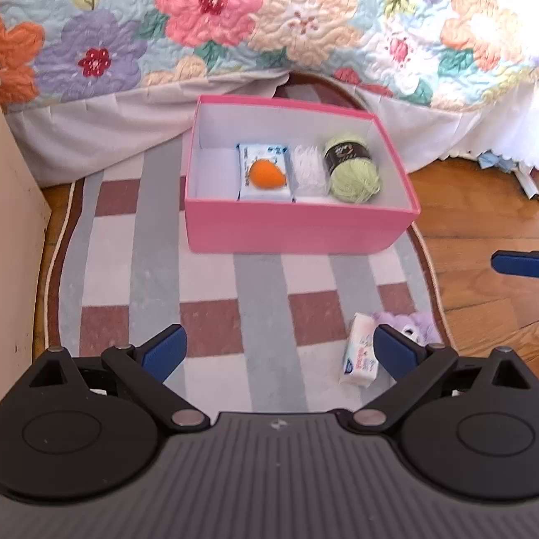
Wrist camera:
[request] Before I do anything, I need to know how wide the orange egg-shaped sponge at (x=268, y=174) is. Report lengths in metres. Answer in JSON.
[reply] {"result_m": 0.050}
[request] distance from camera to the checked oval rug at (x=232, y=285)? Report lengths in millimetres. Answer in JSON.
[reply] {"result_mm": 384}
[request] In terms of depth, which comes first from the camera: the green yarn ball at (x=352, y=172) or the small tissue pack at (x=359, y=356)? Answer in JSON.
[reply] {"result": "small tissue pack"}
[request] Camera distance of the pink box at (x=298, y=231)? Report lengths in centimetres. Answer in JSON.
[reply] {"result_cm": 37.1}
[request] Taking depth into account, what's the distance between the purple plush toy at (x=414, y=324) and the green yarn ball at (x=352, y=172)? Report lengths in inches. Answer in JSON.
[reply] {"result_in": 9.0}
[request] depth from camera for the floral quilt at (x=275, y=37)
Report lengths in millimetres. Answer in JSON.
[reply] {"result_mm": 364}
